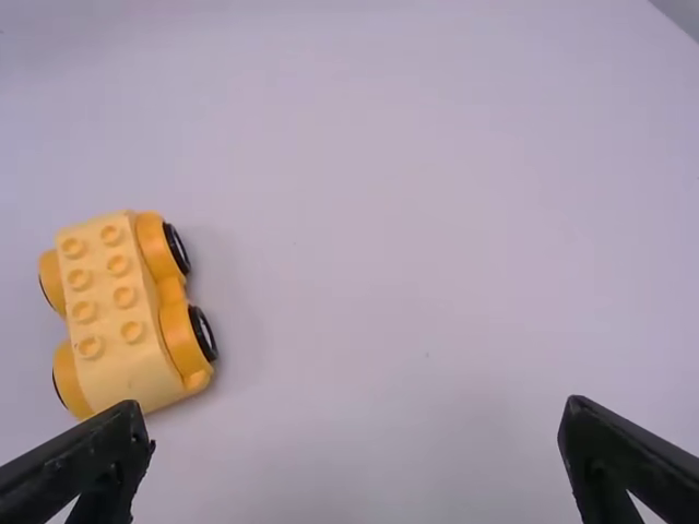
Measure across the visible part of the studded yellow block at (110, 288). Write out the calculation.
Real size ≈ 8.7 cm
Edges: (88, 221), (150, 410)
Apparent size = √((150 − 88)² + (410 − 221)²) = 199 px
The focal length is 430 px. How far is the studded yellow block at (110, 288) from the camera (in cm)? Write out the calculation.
Distance = focal length × real size ÷ apparent size = 430 × 8.7 ÷ 199 = 18.8 cm
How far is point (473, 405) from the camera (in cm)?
19.8
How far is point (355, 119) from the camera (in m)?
0.272
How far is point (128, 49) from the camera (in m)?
0.294
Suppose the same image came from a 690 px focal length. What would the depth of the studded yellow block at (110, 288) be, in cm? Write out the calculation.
Distance = focal length × real size ÷ apparent size = 690 × 8.7 ÷ 199 = 30.2 cm
